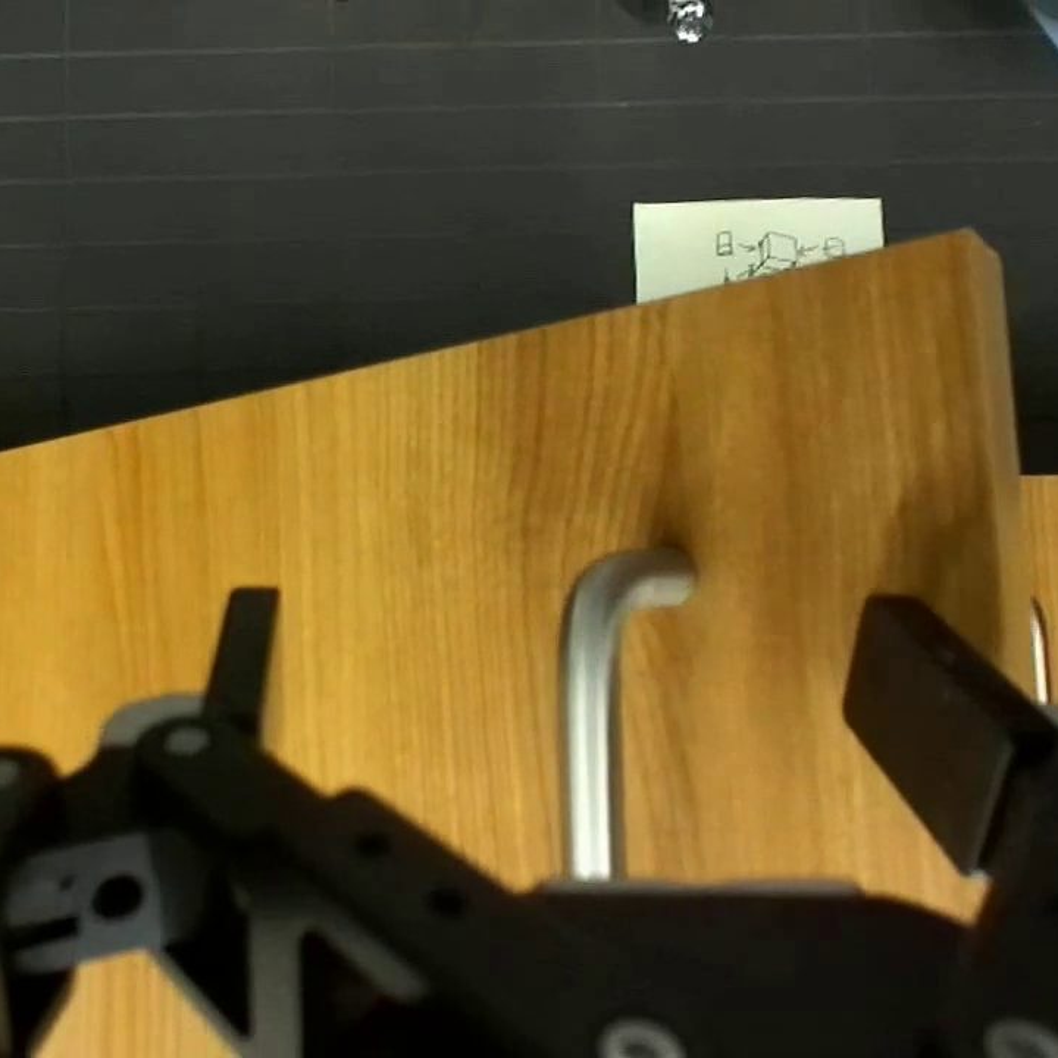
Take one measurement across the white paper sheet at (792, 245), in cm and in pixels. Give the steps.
True size ≈ 18.2 cm
Edge pixels: (634, 253), (882, 241)
Size in the image = √((882 - 634)² + (253 - 241)²) = 248 px
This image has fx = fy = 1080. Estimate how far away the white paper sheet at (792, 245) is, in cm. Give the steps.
Depth = focal length · true size / size in the image = 1080 · 18.2 / 248 = 79.3 cm
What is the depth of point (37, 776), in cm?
10.7
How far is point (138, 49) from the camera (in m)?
0.790
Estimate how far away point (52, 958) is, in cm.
11.1
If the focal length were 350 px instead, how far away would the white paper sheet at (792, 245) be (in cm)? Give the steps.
Depth = focal length · true size / size in the image = 350 · 18.2 / 248 = 25.7 cm
